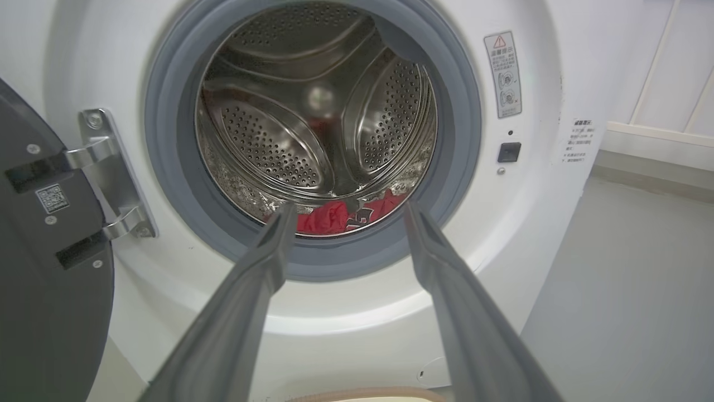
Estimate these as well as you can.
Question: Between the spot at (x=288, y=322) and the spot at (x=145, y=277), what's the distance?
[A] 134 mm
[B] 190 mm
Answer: [B]

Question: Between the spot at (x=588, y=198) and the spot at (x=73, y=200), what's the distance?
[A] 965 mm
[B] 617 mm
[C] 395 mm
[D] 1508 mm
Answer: [D]

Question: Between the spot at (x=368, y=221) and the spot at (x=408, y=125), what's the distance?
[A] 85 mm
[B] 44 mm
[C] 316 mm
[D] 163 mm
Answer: [C]

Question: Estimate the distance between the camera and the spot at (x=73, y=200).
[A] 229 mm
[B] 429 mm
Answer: [A]

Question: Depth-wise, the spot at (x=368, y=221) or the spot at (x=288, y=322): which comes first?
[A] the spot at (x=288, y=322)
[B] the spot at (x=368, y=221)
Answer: [A]

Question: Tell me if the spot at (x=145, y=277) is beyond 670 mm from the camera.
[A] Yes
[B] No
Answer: [B]

